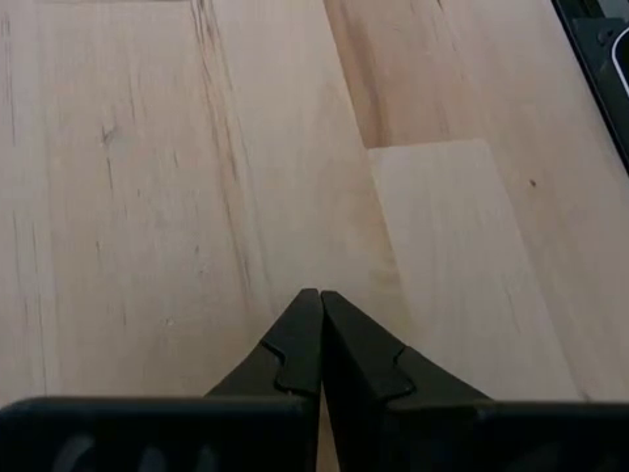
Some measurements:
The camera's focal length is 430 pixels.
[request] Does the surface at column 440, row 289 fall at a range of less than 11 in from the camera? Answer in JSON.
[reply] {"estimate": true}
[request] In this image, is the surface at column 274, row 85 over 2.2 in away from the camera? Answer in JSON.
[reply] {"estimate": true}
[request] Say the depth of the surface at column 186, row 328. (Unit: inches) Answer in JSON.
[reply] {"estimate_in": 3.8}
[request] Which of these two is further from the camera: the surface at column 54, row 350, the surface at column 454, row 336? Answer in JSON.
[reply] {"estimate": "surface at column 454, row 336"}
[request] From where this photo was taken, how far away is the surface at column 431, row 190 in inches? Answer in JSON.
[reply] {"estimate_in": 4.8}
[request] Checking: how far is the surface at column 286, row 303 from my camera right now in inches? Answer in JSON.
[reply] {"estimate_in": 4.1}
